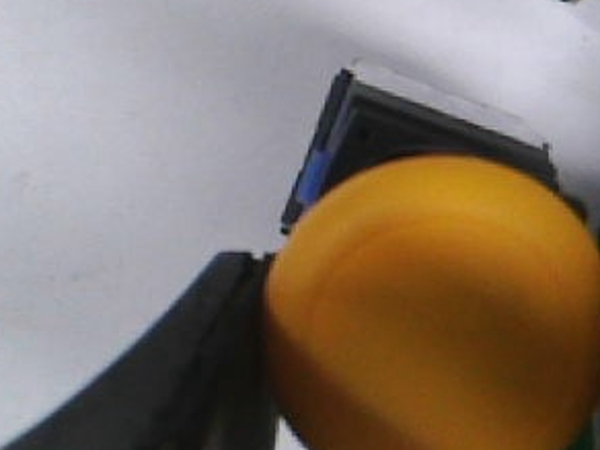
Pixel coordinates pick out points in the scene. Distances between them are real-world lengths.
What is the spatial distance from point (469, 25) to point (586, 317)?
11.9 cm

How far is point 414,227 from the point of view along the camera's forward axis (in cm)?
11.0

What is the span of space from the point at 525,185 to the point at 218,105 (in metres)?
0.12

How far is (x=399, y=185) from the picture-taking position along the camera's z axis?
11.2 cm

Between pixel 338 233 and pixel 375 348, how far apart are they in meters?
0.01

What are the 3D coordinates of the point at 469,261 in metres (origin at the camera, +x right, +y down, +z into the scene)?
(0.018, 0.004, 0.110)

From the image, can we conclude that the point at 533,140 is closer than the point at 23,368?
Yes

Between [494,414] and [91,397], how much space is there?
45mm

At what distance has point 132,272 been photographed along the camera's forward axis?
0.23 meters

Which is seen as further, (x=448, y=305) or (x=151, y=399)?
(x=448, y=305)

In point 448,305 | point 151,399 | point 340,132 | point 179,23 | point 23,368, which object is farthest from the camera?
point 23,368

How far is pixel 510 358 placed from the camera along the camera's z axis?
11.2 cm

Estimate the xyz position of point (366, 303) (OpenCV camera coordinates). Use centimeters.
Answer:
(0.7, 0.8, 11.2)

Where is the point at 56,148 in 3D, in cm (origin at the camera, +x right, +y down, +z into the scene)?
(-5.1, -1.7, 22.3)

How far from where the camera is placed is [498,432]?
11.3cm

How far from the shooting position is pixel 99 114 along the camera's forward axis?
22.1cm

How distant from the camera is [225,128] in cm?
22.2

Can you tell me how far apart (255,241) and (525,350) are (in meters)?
0.12

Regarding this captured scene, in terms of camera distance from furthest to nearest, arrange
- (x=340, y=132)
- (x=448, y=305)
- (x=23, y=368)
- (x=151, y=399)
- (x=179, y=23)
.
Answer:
(x=23, y=368) > (x=179, y=23) > (x=340, y=132) > (x=448, y=305) > (x=151, y=399)

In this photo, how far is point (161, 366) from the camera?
0.10 meters

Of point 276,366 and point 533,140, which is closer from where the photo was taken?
point 276,366

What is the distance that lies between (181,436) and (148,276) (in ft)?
0.48

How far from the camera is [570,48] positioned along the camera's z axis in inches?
8.65
